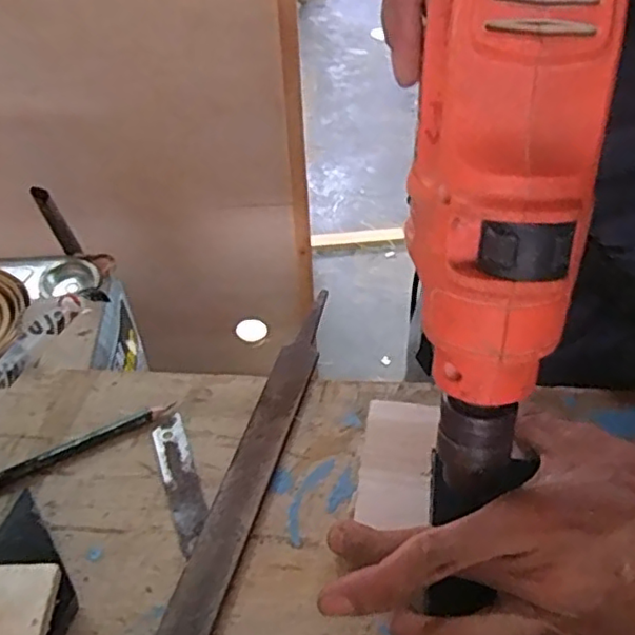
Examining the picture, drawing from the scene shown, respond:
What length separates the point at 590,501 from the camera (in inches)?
9.71

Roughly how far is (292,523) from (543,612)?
0.432 ft

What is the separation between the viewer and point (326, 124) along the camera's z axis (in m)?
2.30

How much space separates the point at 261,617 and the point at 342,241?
157.4 centimetres

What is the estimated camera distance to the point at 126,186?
1.08 m

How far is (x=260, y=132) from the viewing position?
1038 millimetres

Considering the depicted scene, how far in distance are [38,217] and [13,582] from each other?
38.31 inches

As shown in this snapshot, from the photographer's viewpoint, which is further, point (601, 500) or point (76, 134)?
point (76, 134)

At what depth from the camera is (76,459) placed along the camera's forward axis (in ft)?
1.18

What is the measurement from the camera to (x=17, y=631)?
0.871 feet

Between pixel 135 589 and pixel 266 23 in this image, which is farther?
pixel 266 23

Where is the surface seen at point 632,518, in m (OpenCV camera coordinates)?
(0.127, 0.081, 0.243)

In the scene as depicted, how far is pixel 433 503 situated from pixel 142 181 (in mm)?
889

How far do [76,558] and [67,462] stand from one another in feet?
0.19

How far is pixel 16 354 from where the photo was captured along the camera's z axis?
1.208 feet

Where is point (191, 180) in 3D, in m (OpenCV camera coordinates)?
(-0.197, -0.216, 1.083)

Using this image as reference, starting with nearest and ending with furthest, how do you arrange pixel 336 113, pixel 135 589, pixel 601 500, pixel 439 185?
pixel 439 185, pixel 601 500, pixel 135 589, pixel 336 113

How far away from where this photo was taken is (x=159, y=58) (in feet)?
3.26

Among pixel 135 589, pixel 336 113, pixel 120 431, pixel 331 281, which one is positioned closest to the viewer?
pixel 135 589

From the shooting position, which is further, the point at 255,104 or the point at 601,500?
the point at 255,104

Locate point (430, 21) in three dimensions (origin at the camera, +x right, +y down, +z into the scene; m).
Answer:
(0.038, -0.098, 0.220)

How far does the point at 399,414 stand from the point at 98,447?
0.17 metres

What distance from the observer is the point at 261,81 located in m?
0.98
